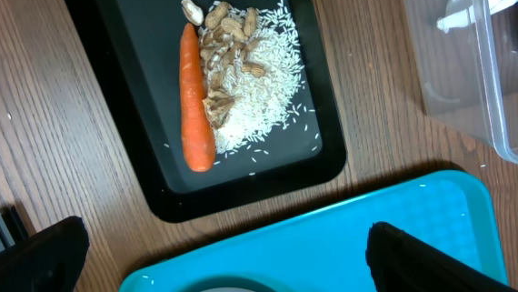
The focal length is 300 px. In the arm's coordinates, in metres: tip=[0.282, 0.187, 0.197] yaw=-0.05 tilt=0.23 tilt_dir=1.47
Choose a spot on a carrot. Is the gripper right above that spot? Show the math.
Carrot: at (197, 137)
Going straight down, the gripper lands at: (225, 122)
Error right in the picture ≈ -0.025 m
Error up in the picture ≈ -0.013 m
Picture right, in the arm's axes = (cos(yaw), sin(yaw)) = (cos(-0.05), sin(-0.05)) = (0.999, -0.050)
Picture up, in the arm's axes = (-sin(yaw), cos(yaw)) = (0.050, 0.999)
Move = error right * picture right + error up * picture up = -0.025 * (0.999, -0.050) + (-0.013) * (0.050, 0.999) = (-0.026, -0.012) m
Goal = tip + move = (0.282, 0.187) + (-0.026, -0.012) = (0.256, 0.175) m
Distance to move = sqrt((-0.026)^2 + (-0.012)^2) = 0.029 m
Lined up (within 0.02 m)? 0.029 >= 0.02, so no
